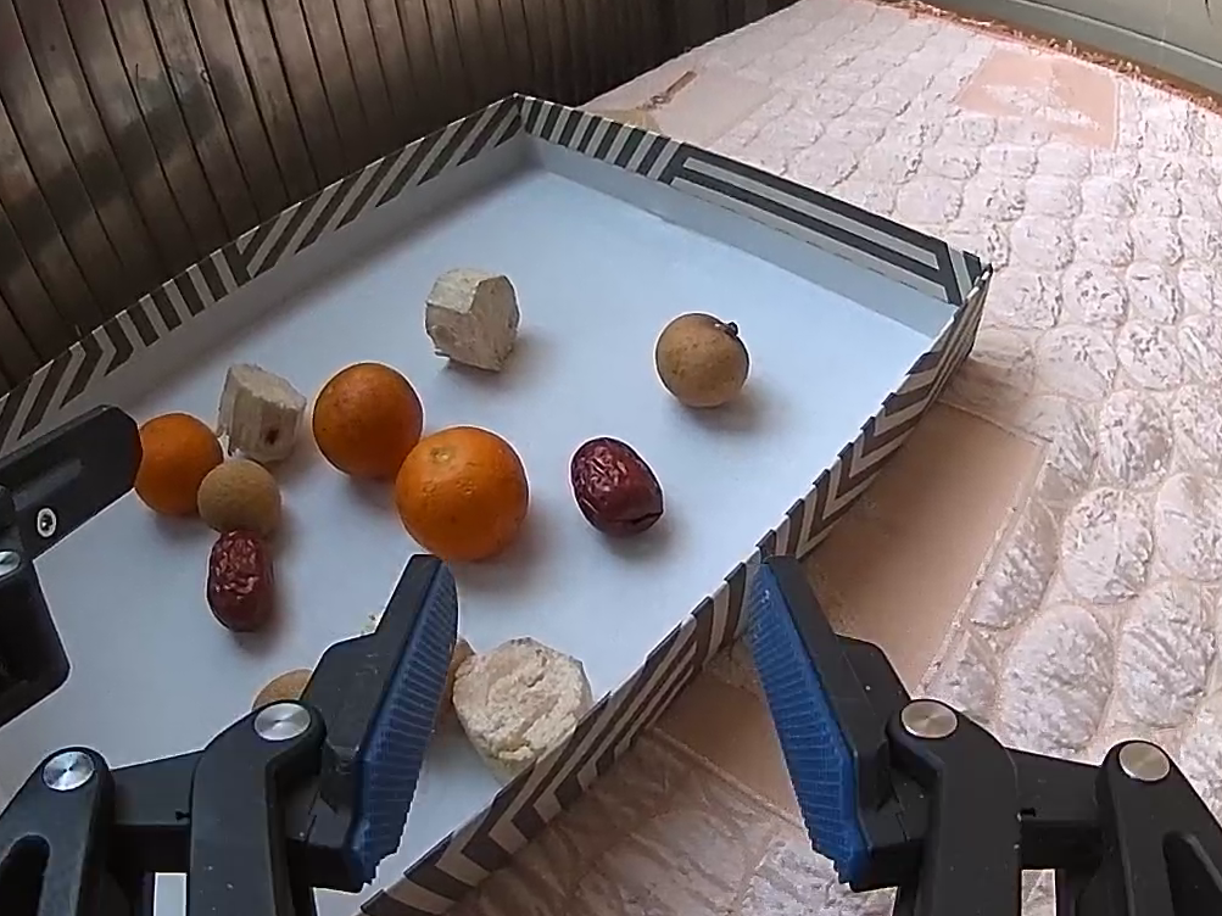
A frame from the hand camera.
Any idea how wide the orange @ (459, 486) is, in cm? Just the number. 3.3
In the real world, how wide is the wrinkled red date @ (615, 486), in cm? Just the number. 2.0
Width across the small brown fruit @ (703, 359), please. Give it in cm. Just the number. 2.6
